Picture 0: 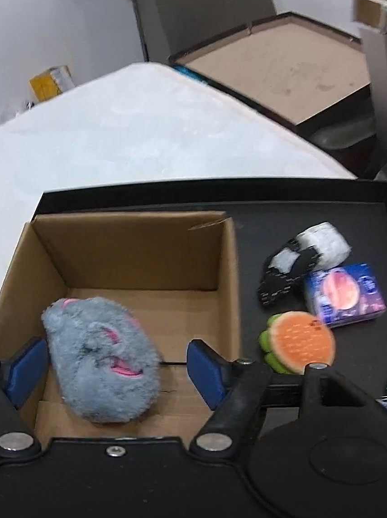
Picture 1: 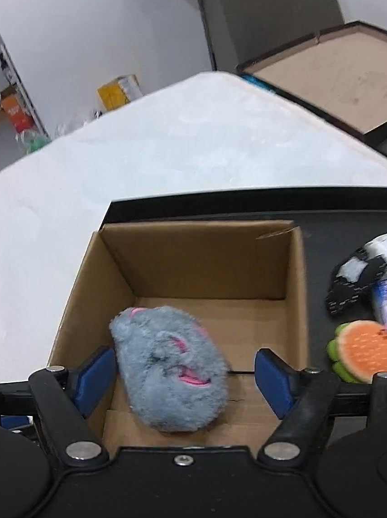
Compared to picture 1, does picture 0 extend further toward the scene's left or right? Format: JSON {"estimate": "right"}
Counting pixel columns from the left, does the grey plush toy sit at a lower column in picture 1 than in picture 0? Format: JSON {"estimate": "no"}
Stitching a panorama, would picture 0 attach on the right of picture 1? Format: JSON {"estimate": "yes"}
